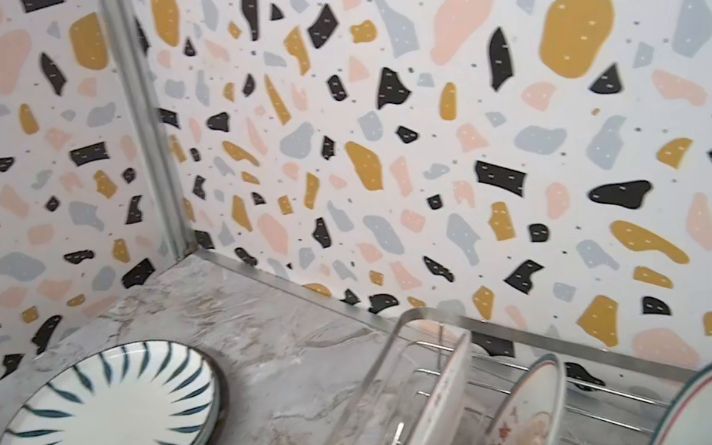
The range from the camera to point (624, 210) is 44.9 cm.
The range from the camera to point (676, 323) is 46.2 cm.
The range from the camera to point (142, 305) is 70.7 cm.
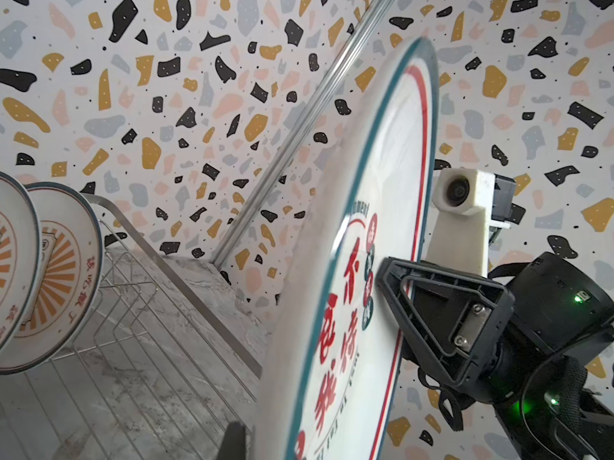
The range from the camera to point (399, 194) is 20.0 cm.
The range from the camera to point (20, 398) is 30.9 cm.
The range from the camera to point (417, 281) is 24.2 cm.
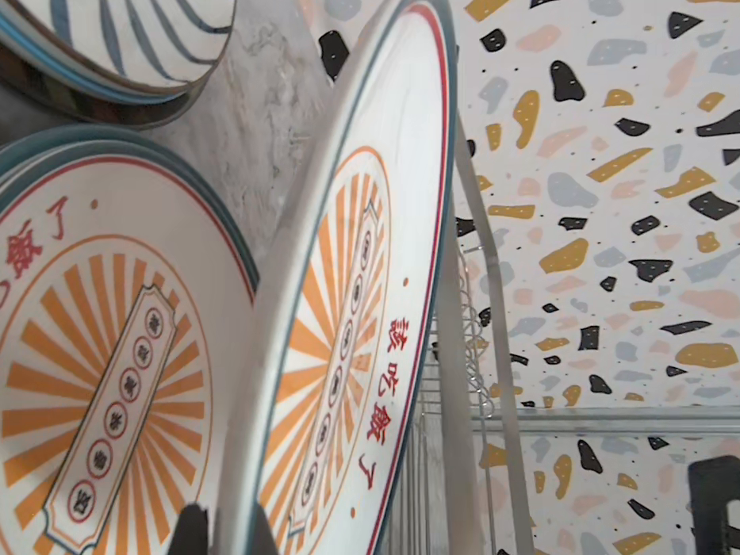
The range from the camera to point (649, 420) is 97.5 cm.
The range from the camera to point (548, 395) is 98.9 cm.
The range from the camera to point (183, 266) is 21.3 cm.
